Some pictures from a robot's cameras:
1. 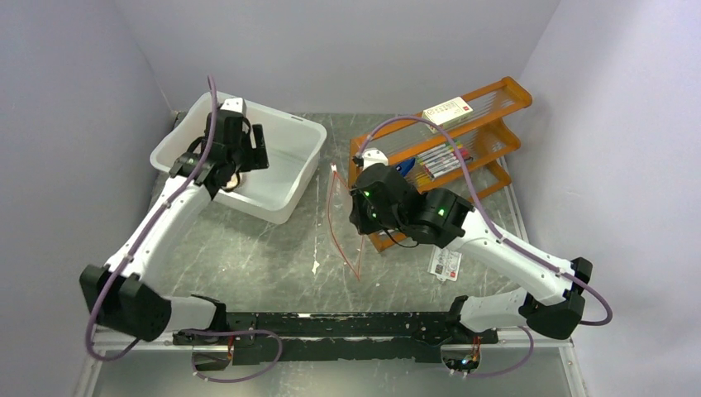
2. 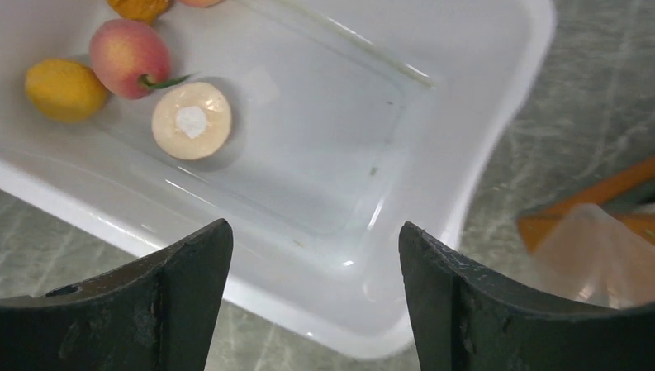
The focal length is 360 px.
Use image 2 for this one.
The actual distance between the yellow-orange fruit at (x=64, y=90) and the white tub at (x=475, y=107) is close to 37 cm.
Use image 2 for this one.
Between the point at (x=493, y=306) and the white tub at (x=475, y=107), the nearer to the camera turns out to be the point at (x=493, y=306).
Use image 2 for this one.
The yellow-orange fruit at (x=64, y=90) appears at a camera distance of 33 cm.
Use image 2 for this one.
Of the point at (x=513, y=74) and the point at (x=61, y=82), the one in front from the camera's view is the point at (x=513, y=74).
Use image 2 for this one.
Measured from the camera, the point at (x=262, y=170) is 39 cm away.
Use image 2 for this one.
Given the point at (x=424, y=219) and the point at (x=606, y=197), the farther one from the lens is the point at (x=606, y=197).
